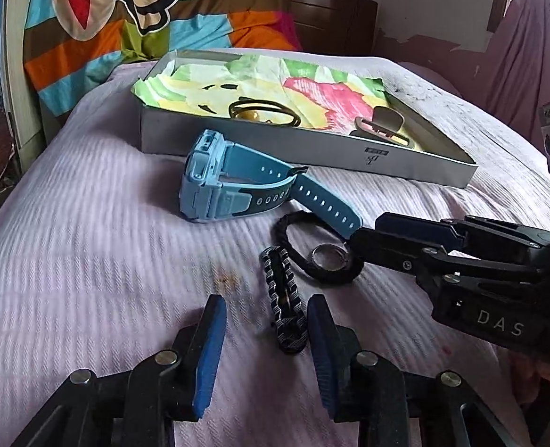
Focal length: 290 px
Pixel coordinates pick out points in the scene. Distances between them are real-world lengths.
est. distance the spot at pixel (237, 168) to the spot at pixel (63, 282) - 0.126 m.
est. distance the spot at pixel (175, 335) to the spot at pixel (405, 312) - 0.116 m.
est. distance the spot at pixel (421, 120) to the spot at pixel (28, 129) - 1.443 m.
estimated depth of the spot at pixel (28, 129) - 0.894 m.
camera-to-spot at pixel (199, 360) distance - 0.076 m.
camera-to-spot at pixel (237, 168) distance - 0.185 m.
